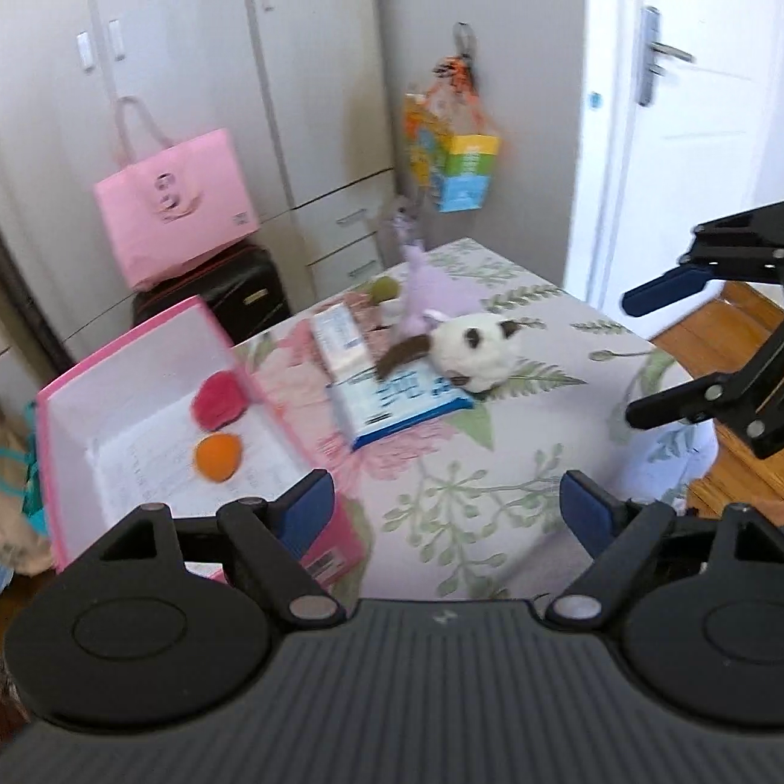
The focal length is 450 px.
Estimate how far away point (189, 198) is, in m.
0.789
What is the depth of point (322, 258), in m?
1.273
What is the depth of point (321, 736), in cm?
3.6
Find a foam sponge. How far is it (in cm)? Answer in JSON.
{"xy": [218, 456], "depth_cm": 36.7}
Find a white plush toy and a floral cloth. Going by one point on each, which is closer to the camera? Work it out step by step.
White plush toy: pixel (472, 350), depth ~ 40.2 cm
Floral cloth: pixel (452, 502), depth ~ 36.6 cm
Depths: 36.6 < 40.2
Closer: floral cloth
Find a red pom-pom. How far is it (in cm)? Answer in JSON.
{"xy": [221, 401], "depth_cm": 40.7}
